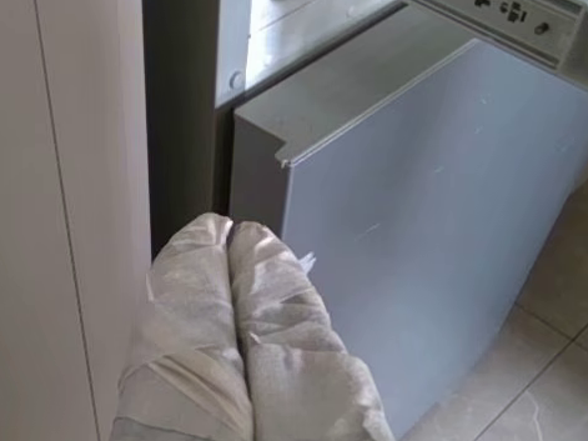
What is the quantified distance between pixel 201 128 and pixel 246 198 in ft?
0.172

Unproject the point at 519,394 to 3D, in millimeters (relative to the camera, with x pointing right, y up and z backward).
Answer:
(347, -275, -1335)

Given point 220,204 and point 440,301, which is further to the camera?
point 440,301

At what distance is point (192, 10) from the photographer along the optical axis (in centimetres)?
46.5

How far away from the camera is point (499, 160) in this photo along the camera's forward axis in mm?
783

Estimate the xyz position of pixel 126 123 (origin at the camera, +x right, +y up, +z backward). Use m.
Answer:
(-0.098, 0.057, -0.472)

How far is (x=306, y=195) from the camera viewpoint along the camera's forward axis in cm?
50.9

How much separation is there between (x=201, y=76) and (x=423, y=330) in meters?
0.519

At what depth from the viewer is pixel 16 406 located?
53.6 centimetres

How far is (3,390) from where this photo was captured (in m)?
0.513

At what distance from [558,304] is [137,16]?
1.184 metres

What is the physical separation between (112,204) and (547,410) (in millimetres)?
1005

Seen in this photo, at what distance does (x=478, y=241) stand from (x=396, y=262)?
0.194 metres

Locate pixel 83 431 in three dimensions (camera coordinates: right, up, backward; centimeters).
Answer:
(-17.1, -17.1, -63.3)

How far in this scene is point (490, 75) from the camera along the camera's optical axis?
2.104ft

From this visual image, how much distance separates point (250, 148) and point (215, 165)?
0.128 ft

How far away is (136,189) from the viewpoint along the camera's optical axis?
51.6cm

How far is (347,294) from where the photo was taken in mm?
670

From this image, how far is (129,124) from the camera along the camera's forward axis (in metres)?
0.476
